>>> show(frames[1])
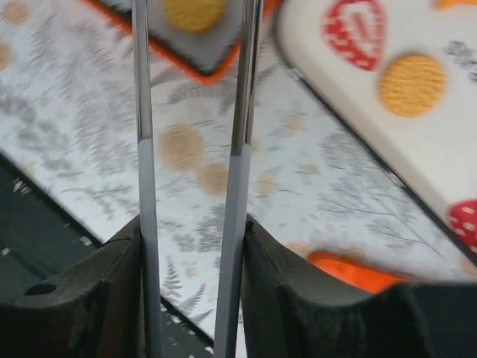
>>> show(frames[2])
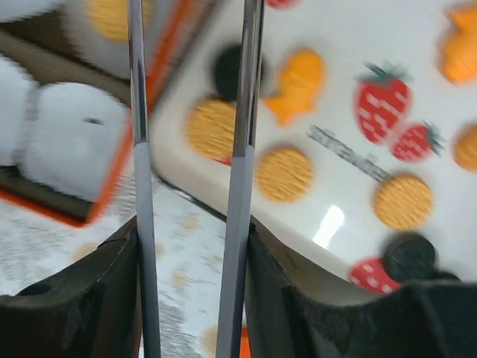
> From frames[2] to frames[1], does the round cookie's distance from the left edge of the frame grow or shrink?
grow
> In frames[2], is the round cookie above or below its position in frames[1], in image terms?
below
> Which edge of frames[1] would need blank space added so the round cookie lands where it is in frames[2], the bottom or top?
top
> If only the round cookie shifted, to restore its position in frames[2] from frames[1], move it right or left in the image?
left
